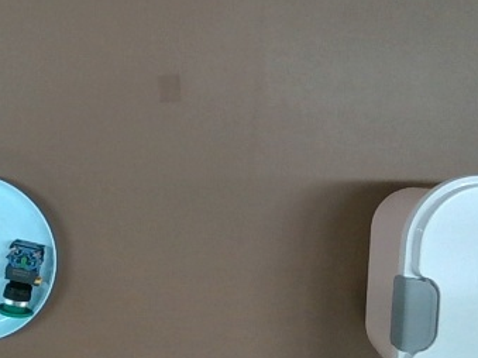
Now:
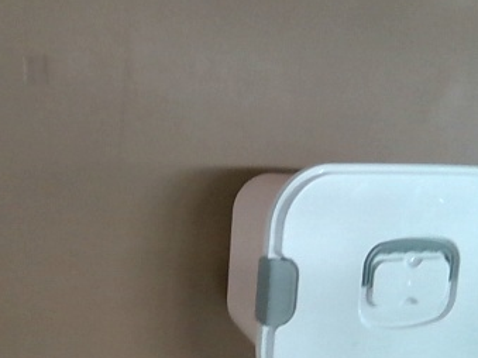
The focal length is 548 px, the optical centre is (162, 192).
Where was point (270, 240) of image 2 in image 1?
[405, 258]
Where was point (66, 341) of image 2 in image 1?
[197, 352]
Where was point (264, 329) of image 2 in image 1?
[400, 354]
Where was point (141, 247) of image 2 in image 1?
[273, 262]
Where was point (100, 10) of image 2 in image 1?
[230, 28]
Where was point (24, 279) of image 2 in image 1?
[157, 289]
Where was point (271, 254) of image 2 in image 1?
[407, 273]
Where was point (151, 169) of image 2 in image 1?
[283, 183]
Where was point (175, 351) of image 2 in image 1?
out of view
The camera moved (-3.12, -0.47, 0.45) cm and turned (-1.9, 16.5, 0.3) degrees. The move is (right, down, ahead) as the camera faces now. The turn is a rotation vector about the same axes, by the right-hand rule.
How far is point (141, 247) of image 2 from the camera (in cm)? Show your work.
Same point in image 1: (273, 262)
Lens distortion: small
Corrected for the turn = (273, 262) rotated by (1.9, -16.5, -0.3) degrees = (114, 242)
Disparity in x = 114 − 141 = -27 px
Pixels from centre = 114 − 162 = -48 px
Depth = (focal length × move right − pixels from centre × move ahead) / disparity = (548 × (-3.12) − (-48) × 0.45) / (-27) = (-1709.76 − (-21.6)) / (-27) = -1688.16 / (-27) = 62.5 cm
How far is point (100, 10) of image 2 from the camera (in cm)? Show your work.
Same point in image 1: (230, 28)
Lens distortion: small
Corrected for the turn = (230, 28) rotated by (1.9, -16.5, -0.3) degrees = (70, 7)
Disparity in x = 70 − 100 = -30 px
Pixels from centre = 70 − 162 = -92 px
Depth = (focal length × move right − pixels from centre × move ahead) / disparity = (548 × (-3.12) − (-92) × 0.45) / (-30) = (-1709.76 − (-41.4)) / (-30) = -1668.36 / (-30) = 55.6 cm
